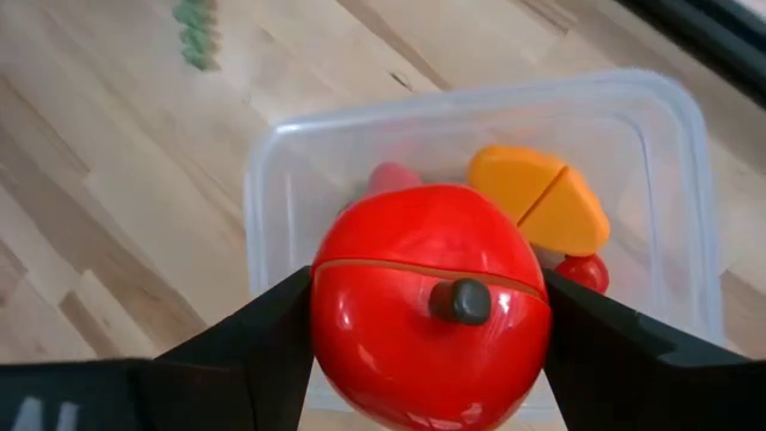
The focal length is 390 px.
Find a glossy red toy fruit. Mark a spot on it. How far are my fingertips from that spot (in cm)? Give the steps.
Where the fingertips would meet: pixel (428, 283), depth ≈ 10.9 cm
Glossy red toy fruit: pixel (432, 311), depth ≈ 7.4 cm
Forward = object depth - fingertip depth = 7.4 - 10.9 = -3.5 cm
Right of the fingertips ≈ -0.3 cm
Down from the fingertips ≈ -0.1 cm
Straight-line distance = √(forward² + right² + down²) = √((-3.5)² + (-0.3)² + (-0.1)²) = 3.5 cm
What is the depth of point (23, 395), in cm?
3.6
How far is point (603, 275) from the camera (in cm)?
19.5
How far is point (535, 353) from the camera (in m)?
0.08
